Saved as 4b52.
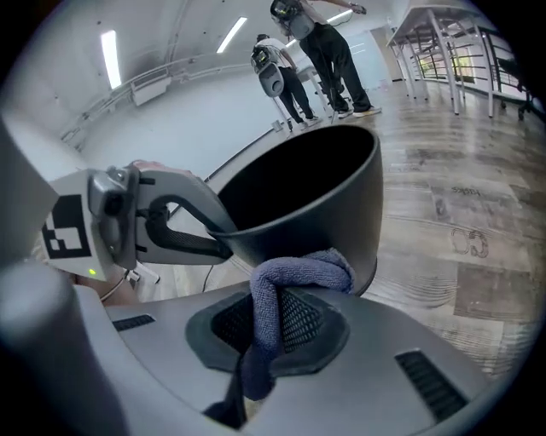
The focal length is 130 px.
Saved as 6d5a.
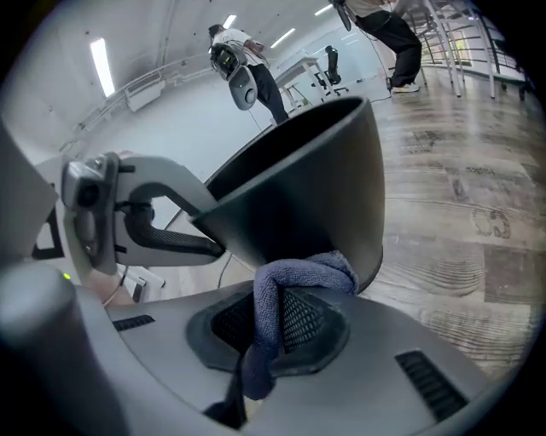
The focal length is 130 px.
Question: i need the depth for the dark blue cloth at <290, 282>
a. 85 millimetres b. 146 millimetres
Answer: a

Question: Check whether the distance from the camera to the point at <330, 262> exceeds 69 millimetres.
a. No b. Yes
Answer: b

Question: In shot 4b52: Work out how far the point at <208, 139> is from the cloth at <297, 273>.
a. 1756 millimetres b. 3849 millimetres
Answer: b

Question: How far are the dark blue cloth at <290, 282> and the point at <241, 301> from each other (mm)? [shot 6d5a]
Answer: 36 millimetres

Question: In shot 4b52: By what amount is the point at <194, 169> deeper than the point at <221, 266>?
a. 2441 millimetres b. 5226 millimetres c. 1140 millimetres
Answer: a

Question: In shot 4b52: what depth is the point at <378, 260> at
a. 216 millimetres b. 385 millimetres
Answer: a

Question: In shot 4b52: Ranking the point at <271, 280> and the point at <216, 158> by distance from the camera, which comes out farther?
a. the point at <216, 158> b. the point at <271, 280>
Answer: a

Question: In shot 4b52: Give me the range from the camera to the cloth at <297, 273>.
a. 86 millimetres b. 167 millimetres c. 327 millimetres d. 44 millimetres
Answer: a

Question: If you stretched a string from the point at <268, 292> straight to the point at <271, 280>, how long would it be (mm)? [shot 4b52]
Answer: 9 millimetres

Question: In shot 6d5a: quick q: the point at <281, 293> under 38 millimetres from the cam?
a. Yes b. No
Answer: b

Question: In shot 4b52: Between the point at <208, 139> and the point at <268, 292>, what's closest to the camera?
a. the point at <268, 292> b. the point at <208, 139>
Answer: a

